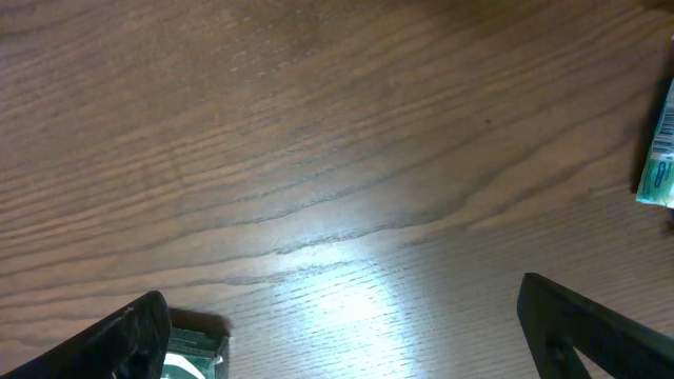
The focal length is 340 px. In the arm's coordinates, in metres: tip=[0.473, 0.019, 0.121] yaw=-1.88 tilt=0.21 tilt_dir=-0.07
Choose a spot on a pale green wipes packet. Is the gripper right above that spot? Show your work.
Pale green wipes packet: pixel (654, 194)
Spot straight below the gripper: (345, 199)
Error right in the picture ≈ 0.182 m
Error up in the picture ≈ 0.010 m
Picture right, in the arm's axes = (cos(yaw), sin(yaw)) = (cos(-1.88), sin(-1.88)) = (-0.304, -0.953)
Picture up, in the arm's axes = (-sin(yaw), cos(yaw)) = (0.953, -0.304)
Move = error right × picture right + error up × picture up = 0.182 × (-0.304, -0.953) + 0.010 × (0.953, -0.304) = (-0.046, -0.176) m
Goal = tip + move = (0.473, 0.019) + (-0.046, -0.176) = (0.427, -0.157) m
Length of the move = √((-0.046)² + (-0.176)²) = 0.182 m
Lined up (within 0.02 m)? 0.182 ≥ 0.02, so no
